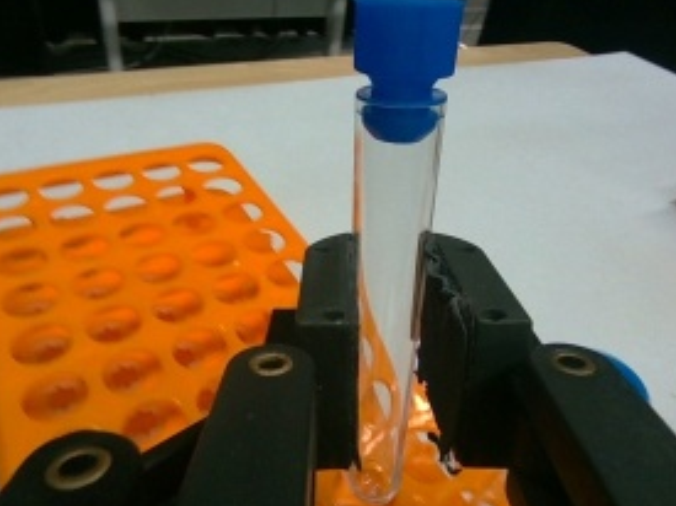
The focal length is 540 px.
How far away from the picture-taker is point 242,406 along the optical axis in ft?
0.209

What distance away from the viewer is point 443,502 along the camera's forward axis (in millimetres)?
149

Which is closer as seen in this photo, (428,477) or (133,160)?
(428,477)

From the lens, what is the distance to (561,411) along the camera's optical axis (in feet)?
0.203

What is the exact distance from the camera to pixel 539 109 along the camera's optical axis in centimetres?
51.0

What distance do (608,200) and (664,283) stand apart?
0.298 ft

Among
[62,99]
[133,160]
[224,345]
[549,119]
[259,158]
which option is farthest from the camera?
[549,119]

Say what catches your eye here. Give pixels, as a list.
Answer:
- clear blue-capped test tube [396, 214]

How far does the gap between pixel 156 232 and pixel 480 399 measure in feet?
0.593

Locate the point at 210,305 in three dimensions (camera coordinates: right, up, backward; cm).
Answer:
(-4.7, -1.9, -19.6)

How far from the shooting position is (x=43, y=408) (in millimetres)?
157

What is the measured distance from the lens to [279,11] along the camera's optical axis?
1847mm

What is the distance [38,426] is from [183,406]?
0.131 ft

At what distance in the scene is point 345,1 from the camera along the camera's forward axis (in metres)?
1.836

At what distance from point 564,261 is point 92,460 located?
315 mm

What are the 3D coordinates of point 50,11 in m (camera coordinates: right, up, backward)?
(-1.005, 0.846, -1.873)

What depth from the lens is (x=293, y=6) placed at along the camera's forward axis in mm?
1850

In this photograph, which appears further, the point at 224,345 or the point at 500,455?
the point at 224,345
